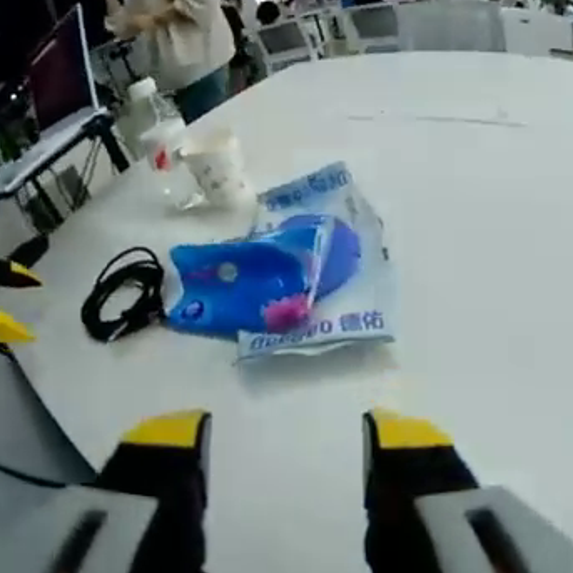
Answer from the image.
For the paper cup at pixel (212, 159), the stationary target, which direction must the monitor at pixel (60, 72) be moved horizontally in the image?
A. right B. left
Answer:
A
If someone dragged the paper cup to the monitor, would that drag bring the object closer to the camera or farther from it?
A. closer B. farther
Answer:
B
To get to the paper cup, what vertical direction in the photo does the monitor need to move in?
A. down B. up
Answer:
A
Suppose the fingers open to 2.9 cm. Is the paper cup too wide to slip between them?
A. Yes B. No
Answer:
A
